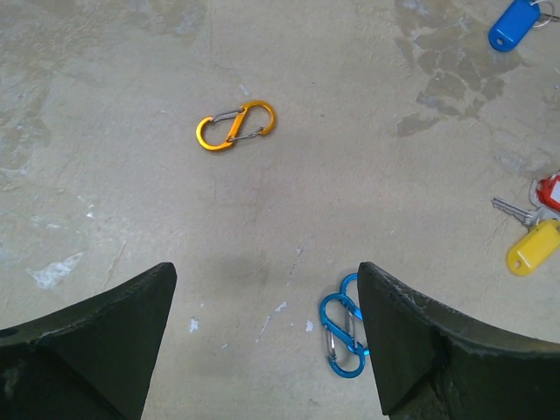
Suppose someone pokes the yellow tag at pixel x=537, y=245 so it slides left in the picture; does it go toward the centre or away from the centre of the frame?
toward the centre
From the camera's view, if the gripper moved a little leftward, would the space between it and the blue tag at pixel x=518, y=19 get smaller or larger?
larger
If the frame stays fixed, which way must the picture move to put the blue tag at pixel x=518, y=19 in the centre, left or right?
left
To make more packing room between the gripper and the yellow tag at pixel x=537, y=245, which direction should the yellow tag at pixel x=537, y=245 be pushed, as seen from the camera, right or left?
right
